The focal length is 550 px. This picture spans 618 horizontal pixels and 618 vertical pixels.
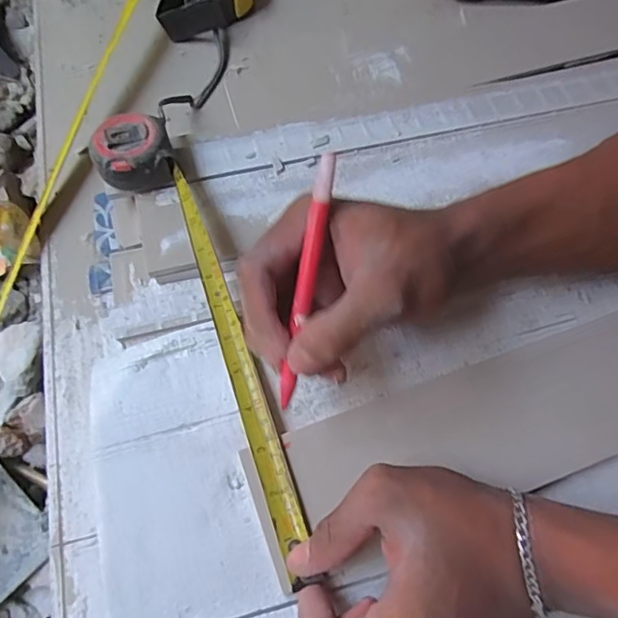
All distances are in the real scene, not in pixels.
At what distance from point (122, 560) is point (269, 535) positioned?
7.8 centimetres

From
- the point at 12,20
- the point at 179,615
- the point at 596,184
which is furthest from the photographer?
the point at 12,20

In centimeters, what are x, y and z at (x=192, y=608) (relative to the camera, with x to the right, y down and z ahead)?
(-6.0, 15.5, 28.9)

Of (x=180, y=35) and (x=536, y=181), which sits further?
(x=180, y=35)

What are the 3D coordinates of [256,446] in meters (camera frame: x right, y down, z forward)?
(-0.030, 0.079, 0.320)

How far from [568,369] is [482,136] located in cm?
23.1

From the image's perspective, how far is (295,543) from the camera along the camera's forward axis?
29.5 centimetres

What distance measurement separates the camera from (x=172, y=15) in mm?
559

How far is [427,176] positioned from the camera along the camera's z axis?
45.8 cm

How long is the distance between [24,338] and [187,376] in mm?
233

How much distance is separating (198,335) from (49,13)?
0.463 metres

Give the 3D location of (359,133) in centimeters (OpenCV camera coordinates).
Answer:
(4.3, -15.2, 47.8)

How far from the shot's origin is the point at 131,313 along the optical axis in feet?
1.289

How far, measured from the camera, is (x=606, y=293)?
1.243 feet

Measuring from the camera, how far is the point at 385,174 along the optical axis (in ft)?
1.506

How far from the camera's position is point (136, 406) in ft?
1.108

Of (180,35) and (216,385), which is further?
(180,35)

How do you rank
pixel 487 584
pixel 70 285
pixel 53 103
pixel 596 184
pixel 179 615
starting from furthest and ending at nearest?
1. pixel 53 103
2. pixel 70 285
3. pixel 596 184
4. pixel 179 615
5. pixel 487 584

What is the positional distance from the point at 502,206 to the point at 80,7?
550 millimetres

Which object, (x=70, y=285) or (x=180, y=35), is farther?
(x=180, y=35)

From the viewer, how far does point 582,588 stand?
0.809 ft

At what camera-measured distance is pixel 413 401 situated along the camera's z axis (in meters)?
0.340

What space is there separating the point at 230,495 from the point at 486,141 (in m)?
0.358
